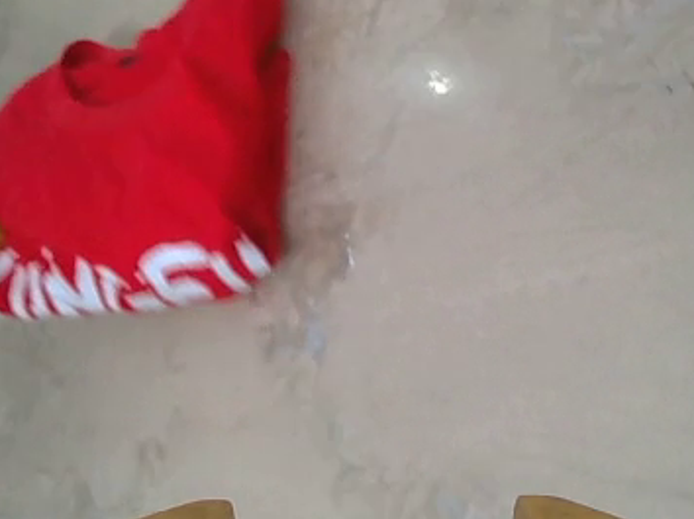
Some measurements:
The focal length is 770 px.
Prompt: I'd like to know which is nearer the camera: the point at (500, 47) or the t-shirt located at (120, 173).
A: the point at (500, 47)
B: the t-shirt located at (120, 173)
Response: A

Prompt: distance camera the point at (69, 235)
A: 428 millimeters
B: 761 millimeters
C: 1353 millimeters
Response: A

Prompt: Measure how far the point at (381, 302) and the t-shirt located at (120, 173) are from each other.
A: 358 millimeters
B: 74 millimeters
C: 163 millimeters
Response: C

Prompt: how far is it the point at (500, 47) to the point at (673, 194)
A: 100 millimeters
B: 164 millimeters
Response: A

Prompt: Give me the range from the camera to the point at (381, 302).
A: 176 millimeters
B: 342 millimeters
C: 664 millimeters
Response: B

